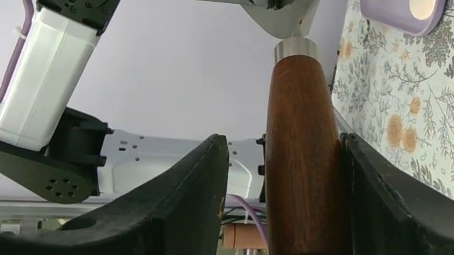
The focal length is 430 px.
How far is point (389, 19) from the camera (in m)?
0.557
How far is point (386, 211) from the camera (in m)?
0.081
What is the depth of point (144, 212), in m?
0.078
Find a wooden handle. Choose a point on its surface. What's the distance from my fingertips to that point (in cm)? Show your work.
Where the fingertips would meet: pixel (283, 141), depth ≈ 14.9 cm
Wooden handle: pixel (304, 178), depth ≈ 12.6 cm
Ahead = object depth − fingertip depth = 12.6 − 14.9 = -2.3 cm
Right of the fingertips ≈ 0.6 cm
Down from the fingertips ≈ 0.8 cm
Distance = √(ahead² + right² + down²) = √((-2.3)² + 0.6² + 0.8²) = 2.5 cm
